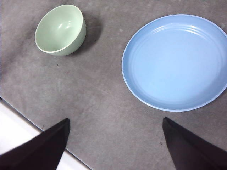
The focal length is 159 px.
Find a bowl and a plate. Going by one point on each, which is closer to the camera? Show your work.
Bowl: pixel (60, 30), depth ~ 43.6 cm
Plate: pixel (175, 62), depth ~ 32.5 cm
Depths: 32.5 < 43.6
Closer to the camera: plate
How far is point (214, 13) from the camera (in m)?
0.332
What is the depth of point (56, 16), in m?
0.424
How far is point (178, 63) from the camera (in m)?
0.322
